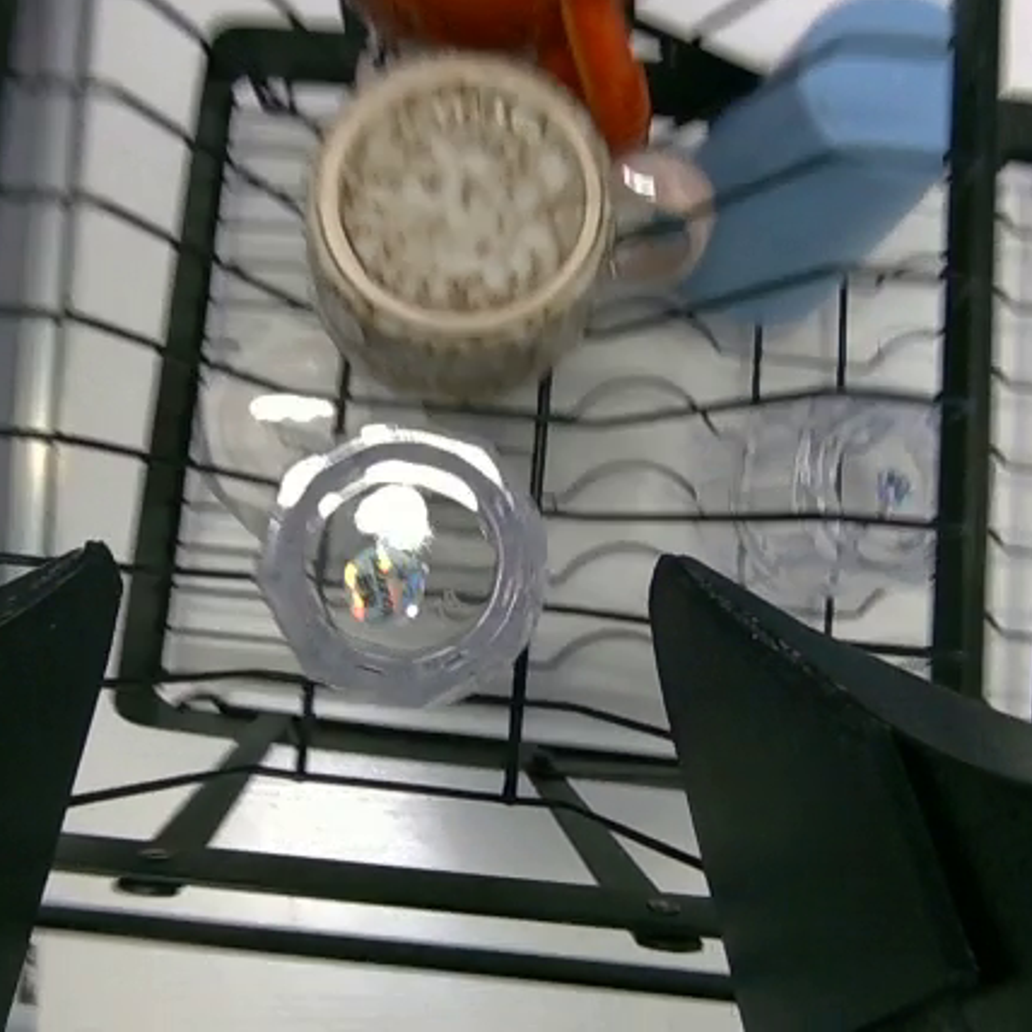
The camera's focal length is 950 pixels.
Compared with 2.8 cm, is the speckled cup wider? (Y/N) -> Y
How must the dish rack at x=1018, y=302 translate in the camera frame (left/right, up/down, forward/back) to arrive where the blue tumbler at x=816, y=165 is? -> 14.5 cm to the left, 2.1 cm up, 12.6 cm back
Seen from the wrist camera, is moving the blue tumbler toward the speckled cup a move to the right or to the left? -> left
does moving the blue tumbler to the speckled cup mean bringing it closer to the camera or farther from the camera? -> closer
